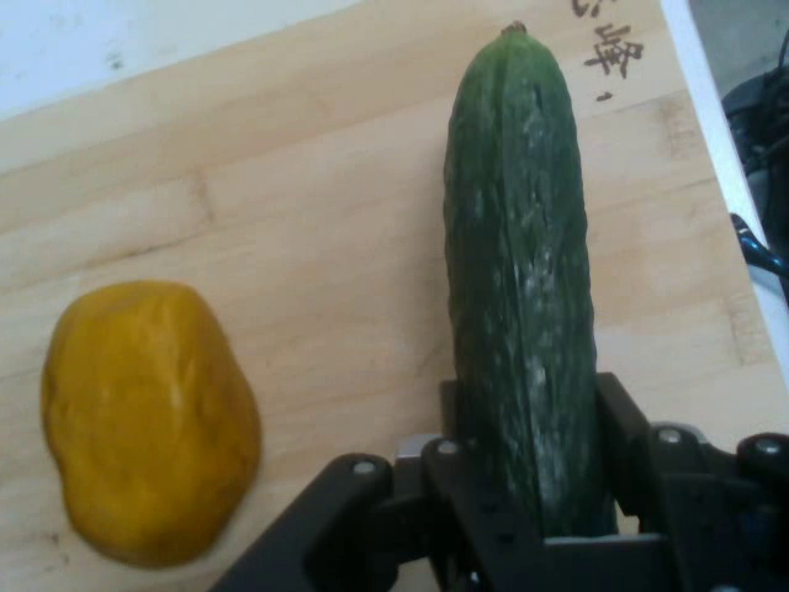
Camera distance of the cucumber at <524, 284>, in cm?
16.5
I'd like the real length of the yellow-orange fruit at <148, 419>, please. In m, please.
0.091
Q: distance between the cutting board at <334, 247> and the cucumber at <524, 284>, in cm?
12.1
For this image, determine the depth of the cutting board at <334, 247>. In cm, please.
27.3
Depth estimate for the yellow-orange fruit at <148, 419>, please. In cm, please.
22.4
